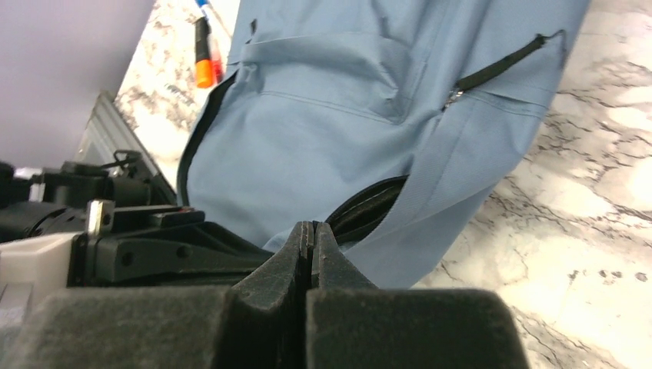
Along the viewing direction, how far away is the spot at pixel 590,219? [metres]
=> 0.231
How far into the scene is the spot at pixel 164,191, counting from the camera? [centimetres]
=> 51.3
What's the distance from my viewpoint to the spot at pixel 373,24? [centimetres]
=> 23.2
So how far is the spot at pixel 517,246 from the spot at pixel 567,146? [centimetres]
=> 8.2
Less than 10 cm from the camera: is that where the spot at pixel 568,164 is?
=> No.
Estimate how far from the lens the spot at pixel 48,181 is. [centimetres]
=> 39.7
